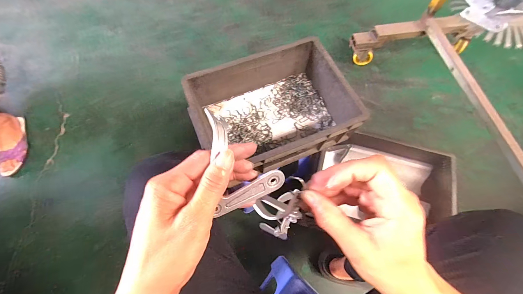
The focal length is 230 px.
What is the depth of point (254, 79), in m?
0.47
